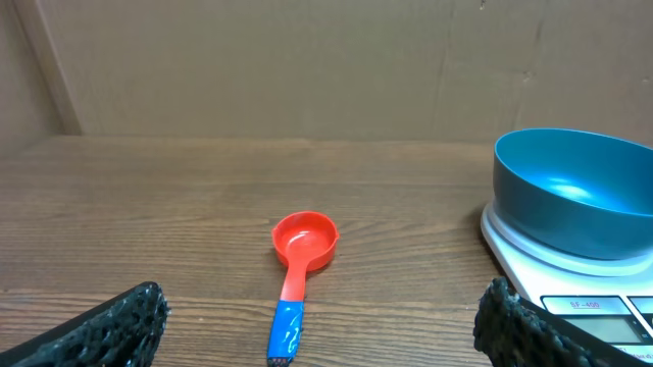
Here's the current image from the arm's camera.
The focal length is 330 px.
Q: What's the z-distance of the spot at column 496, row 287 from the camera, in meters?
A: 0.092 meters
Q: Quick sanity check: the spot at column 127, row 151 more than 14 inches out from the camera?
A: Yep
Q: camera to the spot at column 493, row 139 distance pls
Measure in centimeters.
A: 60.5 centimeters
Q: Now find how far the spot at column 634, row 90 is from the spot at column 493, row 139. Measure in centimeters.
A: 23.1 centimeters
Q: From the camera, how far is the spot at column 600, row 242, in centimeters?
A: 26.3 centimeters
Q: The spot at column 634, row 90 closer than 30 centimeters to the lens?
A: Nope
